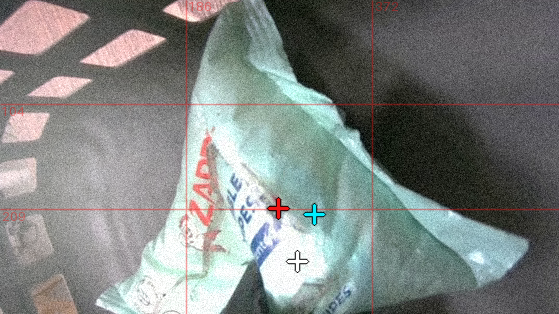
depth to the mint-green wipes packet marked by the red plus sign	3 in
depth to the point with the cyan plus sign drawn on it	3 in
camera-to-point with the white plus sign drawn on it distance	3 in
